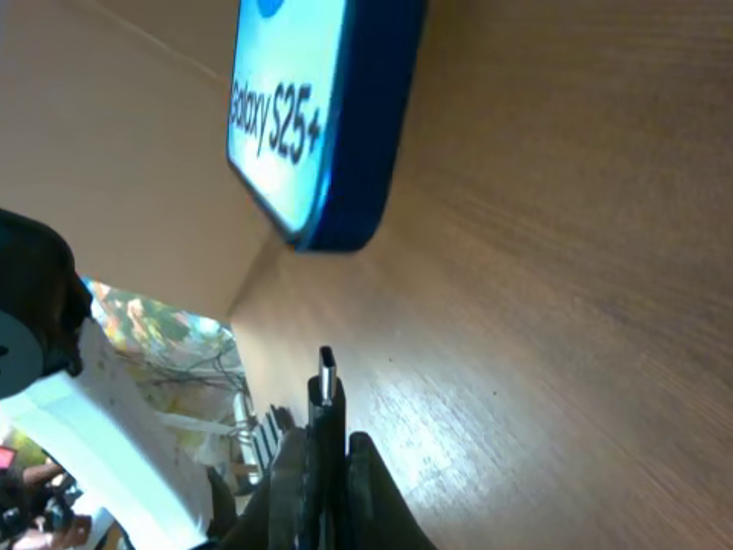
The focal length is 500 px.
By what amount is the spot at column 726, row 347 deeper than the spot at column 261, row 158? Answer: Around 0.200 meters deeper.
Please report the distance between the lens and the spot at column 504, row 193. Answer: Depth: 0.453 meters.
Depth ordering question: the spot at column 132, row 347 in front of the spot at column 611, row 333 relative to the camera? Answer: no
